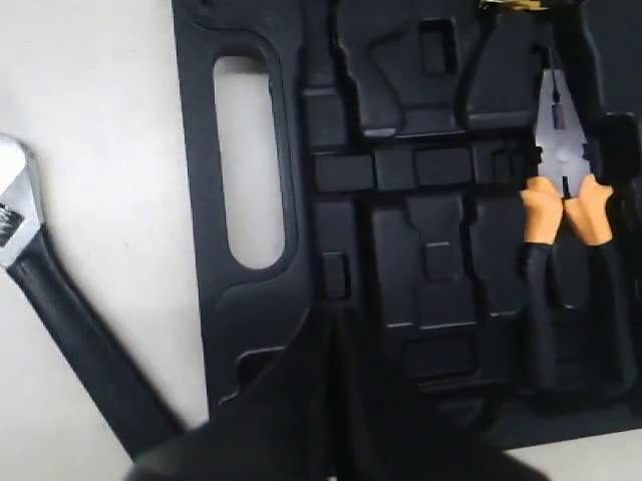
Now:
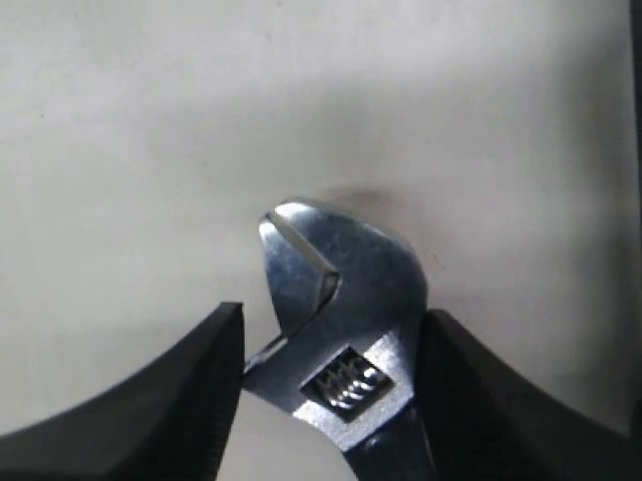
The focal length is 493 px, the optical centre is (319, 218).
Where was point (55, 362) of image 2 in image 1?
out of view
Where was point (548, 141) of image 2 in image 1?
[167, 133]
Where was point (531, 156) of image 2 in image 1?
[158, 140]
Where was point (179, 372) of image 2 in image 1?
on the gripper
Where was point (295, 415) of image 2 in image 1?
out of view
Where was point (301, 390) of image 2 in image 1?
out of view
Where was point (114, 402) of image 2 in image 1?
on the gripper
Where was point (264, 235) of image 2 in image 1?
out of view
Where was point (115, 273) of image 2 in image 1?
out of view
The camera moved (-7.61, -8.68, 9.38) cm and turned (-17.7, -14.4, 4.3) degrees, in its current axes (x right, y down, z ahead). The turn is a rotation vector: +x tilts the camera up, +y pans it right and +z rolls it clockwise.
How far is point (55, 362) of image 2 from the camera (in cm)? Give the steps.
Same point in image 1: out of view, so can't triangulate
Depth by eye: about 15.5 cm
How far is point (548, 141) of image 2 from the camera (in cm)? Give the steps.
Same point in image 1: (167, 133)
Lens distortion: small
With the camera's turn undone = (167, 133) rotated by (17.7, 14.4, -4.3) degrees = (275, -22)
Parallax in x = 275 - 548 = -273 px
Pixels from centre = 275 - 319 = -44 px
Depth = (focal length * move right - pixels from centre * move ahead) / parallax = (493 * (-7.61) - (-44) * 9.38) / (-273) = (-3751.73 - (-412.72)) / (-273) = -3339.01 / (-273) = 12.2 cm
